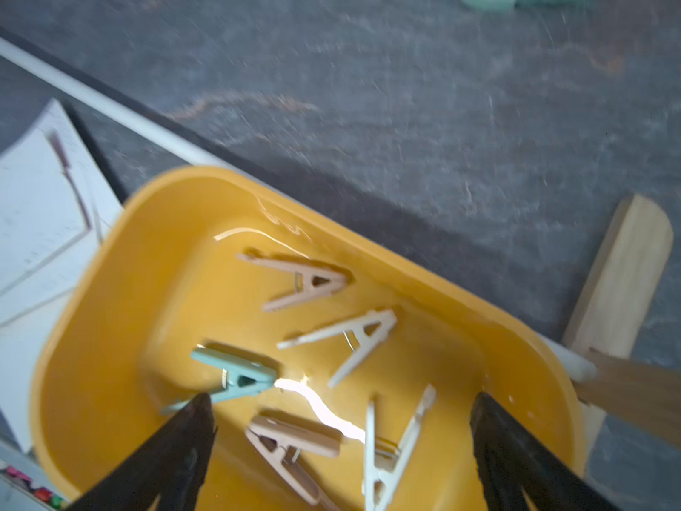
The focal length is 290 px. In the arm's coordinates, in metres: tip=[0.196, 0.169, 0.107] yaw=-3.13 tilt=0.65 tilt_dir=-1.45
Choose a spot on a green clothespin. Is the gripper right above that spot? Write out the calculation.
Green clothespin: pixel (250, 378)
Where the gripper would land: (352, 360)
Offset right in the picture ≈ -0.068 m
Offset up in the picture ≈ -0.013 m
Picture right, in the arm's axes = (cos(yaw), sin(yaw)) = (cos(-3.13), sin(-3.13)) = (-1.000, -0.012)
Picture up, in the arm's axes = (-sin(yaw), cos(yaw)) = (0.012, -1.000)
Move = offset right × picture right + offset up × picture up = -0.068 × (-1.000, -0.012) + (-0.013) × (0.012, -1.000) = (0.068, 0.014) m
Target = tip + move = (0.196, 0.169) + (0.068, 0.014) = (0.264, 0.183) m
Distance to move = √(0.068² + 0.014²) = 0.069 m
Lined up (within 0.02 m)? 0.069 ≥ 0.02, so no
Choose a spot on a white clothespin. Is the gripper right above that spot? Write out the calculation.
White clothespin: pixel (384, 318)
Where the gripper would land: (352, 360)
Offset right in the picture ≈ 0.021 m
Offset up in the picture ≈ 0.025 m
Picture right, in the arm's axes = (cos(yaw), sin(yaw)) = (cos(-3.13), sin(-3.13)) = (-1.000, -0.012)
Picture up, in the arm's axes = (-sin(yaw), cos(yaw)) = (0.012, -1.000)
Move = offset right × picture right + offset up × picture up = 0.021 × (-1.000, -0.012) + 0.025 × (0.012, -1.000) = (-0.021, -0.025) m
Target = tip + move = (0.196, 0.169) + (-0.021, -0.025) = (0.175, 0.144) m
Distance to move = √((-0.021)² + (-0.025)²) = 0.033 m
Lined up (within 0.02 m)? 0.033 ≥ 0.02, so no
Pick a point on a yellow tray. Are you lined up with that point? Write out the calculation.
Yellow tray: pixel (168, 291)
Where the gripper would land: (352, 360)
Offset right in the picture ≈ -0.129 m
Offset up in the picture ≈ 0.040 m
Picture right, in the arm's axes = (cos(yaw), sin(yaw)) = (cos(-3.13), sin(-3.13)) = (-1.000, -0.012)
Picture up, in the arm's axes = (-sin(yaw), cos(yaw)) = (0.012, -1.000)
Move = offset right × picture right + offset up × picture up = -0.129 × (-1.000, -0.012) + 0.040 × (0.012, -1.000) = (0.129, -0.038) m
Target = tip + move = (0.196, 0.169) + (0.129, -0.038) = (0.325, 0.131) m
Distance to move = √(0.129² + (-0.038)²) = 0.134 m
Lined up (within 0.02 m)? 0.134 ≥ 0.02, so no
